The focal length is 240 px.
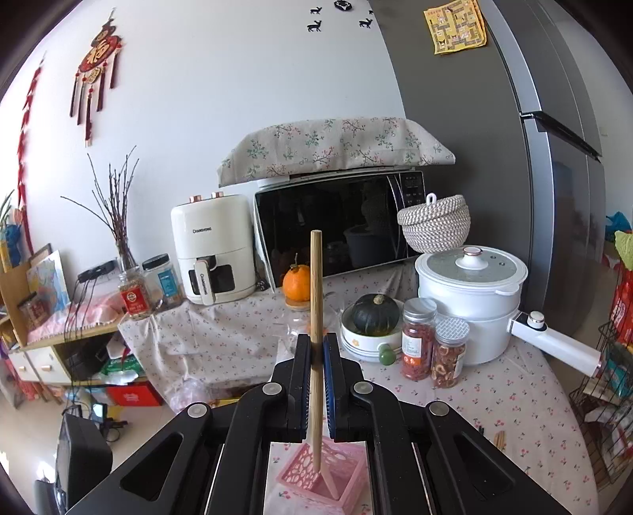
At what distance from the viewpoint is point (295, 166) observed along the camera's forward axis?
1.601 feet

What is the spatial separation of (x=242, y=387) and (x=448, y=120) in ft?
3.484

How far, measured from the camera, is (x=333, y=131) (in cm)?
48.3

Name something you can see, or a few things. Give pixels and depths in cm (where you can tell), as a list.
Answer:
- pink basket (336,481)
- white air fryer (214,246): 58.8 cm
- wooden chopstick (315,317)

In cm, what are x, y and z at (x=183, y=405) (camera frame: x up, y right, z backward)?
(-35.6, -38.0, -54.1)

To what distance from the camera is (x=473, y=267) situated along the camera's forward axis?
0.380 metres

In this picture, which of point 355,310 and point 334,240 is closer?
point 355,310

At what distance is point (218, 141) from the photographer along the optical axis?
2.360 feet

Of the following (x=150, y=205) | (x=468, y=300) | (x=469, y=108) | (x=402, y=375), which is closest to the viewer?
(x=468, y=300)

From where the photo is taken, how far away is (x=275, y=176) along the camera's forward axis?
1.574 feet

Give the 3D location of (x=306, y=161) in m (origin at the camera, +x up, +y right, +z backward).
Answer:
(0.259, -0.028, -0.494)

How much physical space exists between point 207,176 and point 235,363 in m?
0.638

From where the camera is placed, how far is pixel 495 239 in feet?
1.828

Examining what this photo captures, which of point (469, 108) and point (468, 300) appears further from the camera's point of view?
point (469, 108)

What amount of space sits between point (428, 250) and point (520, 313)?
0.237 meters

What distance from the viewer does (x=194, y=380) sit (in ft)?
1.979

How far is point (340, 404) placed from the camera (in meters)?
0.067

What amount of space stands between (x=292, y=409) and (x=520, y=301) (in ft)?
2.321
